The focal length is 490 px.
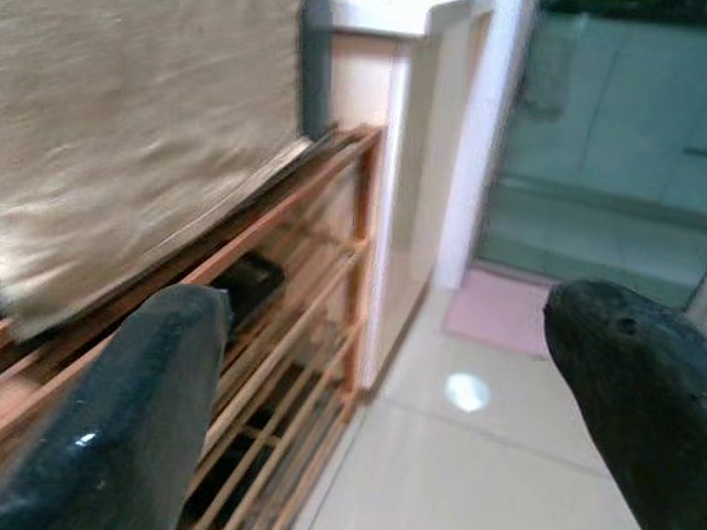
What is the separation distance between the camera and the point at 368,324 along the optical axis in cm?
90.0

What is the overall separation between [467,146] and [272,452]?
0.79 meters

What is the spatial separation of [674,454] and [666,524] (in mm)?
12

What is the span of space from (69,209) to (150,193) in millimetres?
60

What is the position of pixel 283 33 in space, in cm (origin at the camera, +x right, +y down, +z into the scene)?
(-6.3, -20.8, 43.5)

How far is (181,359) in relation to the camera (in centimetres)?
7.4

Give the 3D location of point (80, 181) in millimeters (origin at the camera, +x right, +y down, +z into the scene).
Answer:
(-159, -49, 283)

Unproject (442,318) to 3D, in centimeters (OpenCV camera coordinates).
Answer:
(21.9, 13.2, 122.7)

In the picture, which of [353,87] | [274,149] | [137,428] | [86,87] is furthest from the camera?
[353,87]

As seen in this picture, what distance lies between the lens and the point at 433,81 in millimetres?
785

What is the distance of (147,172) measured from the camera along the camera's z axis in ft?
1.07

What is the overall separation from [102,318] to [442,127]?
29.48 inches

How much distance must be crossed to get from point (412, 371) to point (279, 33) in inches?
31.96

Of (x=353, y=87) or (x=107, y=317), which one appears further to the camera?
(x=353, y=87)

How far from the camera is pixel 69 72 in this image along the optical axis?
26.1cm

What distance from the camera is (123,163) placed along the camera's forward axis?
307 mm

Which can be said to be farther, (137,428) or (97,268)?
(97,268)

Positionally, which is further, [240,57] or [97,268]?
[240,57]

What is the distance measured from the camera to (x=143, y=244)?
0.34 metres

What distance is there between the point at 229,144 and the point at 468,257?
986 millimetres

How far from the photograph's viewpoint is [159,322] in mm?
75

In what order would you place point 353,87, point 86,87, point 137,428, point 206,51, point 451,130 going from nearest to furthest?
point 137,428
point 86,87
point 206,51
point 353,87
point 451,130

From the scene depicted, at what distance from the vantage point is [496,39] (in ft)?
3.36
